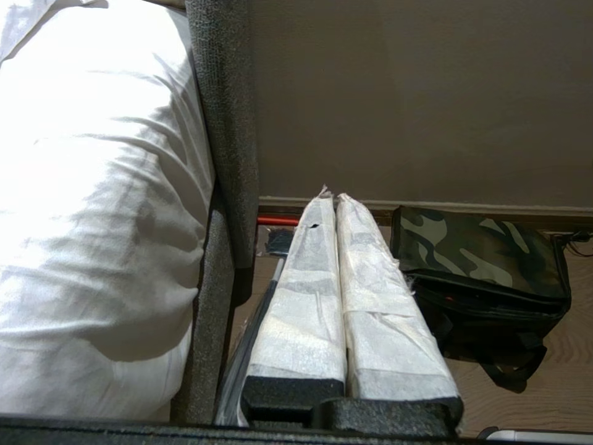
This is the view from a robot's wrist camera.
Between the bed seen at (41, 204) and pixel (54, 117), how much farther out is the latter?
Answer: Close to 3 in.
The bag seen at (481, 260) is less than 10 in from camera, true? True or false?
Answer: false
Give me the range from the camera to pixel (178, 306).
Answer: I'd estimate 17 in.
Quick one: depth of pixel (266, 23)?
Answer: The depth is 28 in.
